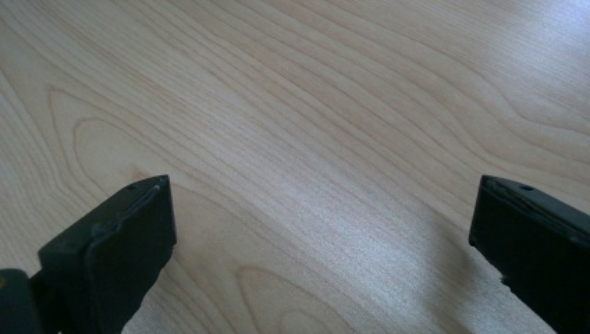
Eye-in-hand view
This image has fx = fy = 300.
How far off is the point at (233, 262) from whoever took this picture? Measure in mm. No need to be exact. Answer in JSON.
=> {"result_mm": 104}
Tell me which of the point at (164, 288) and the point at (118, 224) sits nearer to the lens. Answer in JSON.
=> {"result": "point at (118, 224)"}
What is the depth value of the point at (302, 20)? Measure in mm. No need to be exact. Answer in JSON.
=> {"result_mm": 159}
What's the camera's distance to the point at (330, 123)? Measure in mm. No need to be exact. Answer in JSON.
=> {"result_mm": 128}
